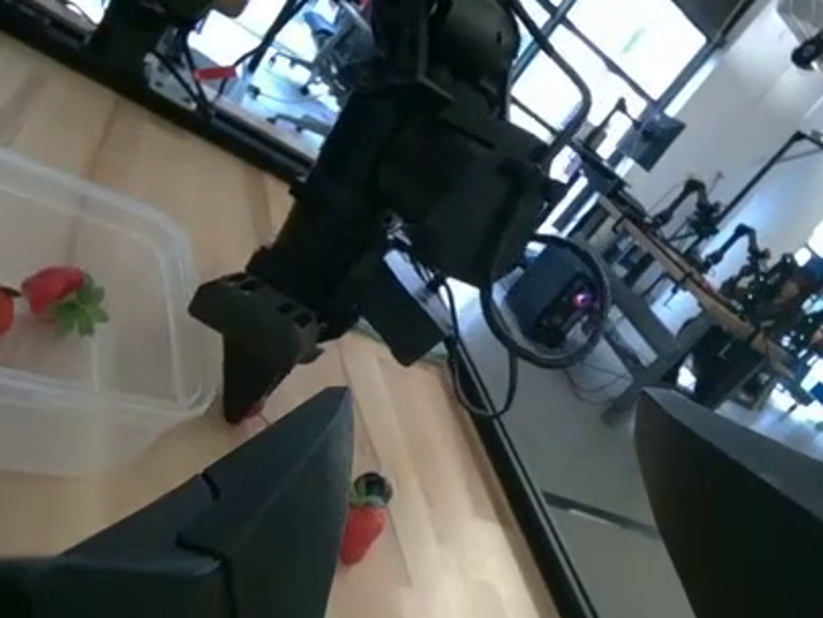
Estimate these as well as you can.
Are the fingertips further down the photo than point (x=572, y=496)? No.
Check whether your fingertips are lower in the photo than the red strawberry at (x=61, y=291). Yes.
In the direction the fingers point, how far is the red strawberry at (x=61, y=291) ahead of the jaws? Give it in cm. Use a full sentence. Looking down the gripper's axis, the fingertips are behind the red strawberry at (x=61, y=291) by 24.2 centimetres.
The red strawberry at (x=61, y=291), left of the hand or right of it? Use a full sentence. Aligning the TCP with the red strawberry at (x=61, y=291) requires a shift to the left.
